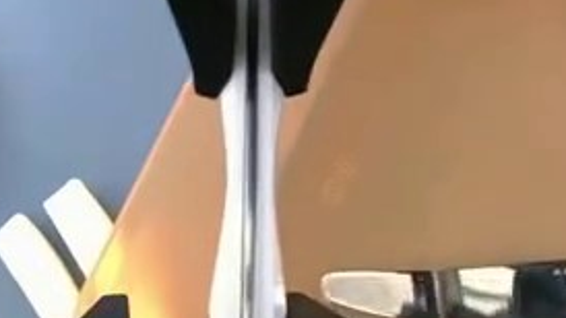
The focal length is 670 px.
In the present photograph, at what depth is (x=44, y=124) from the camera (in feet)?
0.97

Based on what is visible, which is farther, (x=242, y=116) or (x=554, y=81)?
(x=554, y=81)

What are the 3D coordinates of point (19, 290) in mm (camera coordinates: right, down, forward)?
(-111, 55, 268)

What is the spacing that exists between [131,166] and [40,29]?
0.10 metres

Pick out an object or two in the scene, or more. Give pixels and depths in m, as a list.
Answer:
- utensil [246, 224]: 0.094 m

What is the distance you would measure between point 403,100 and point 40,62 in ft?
0.56

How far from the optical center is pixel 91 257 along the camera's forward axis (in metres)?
0.25

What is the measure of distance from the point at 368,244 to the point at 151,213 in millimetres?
80

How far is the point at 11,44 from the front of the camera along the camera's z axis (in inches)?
12.63

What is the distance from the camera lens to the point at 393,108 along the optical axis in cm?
24.8

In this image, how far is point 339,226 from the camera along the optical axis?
0.779ft

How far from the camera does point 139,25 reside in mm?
301

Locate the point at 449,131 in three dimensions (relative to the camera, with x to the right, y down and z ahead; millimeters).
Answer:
(52, -8, 239)

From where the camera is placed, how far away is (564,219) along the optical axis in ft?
0.72

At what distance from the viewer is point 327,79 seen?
0.852 ft

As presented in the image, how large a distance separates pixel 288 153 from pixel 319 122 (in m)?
0.02

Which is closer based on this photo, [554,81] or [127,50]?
[554,81]

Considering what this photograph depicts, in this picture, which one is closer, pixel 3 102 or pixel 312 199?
pixel 312 199
